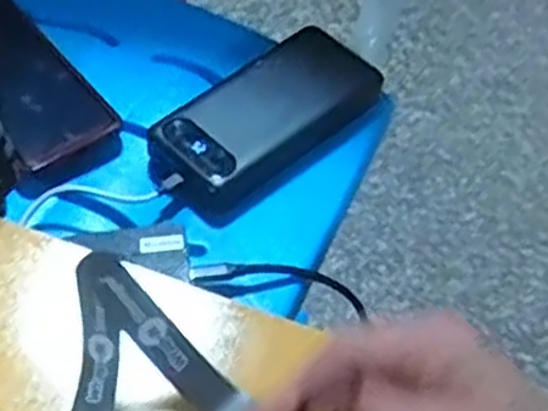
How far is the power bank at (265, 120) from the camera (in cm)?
57.2
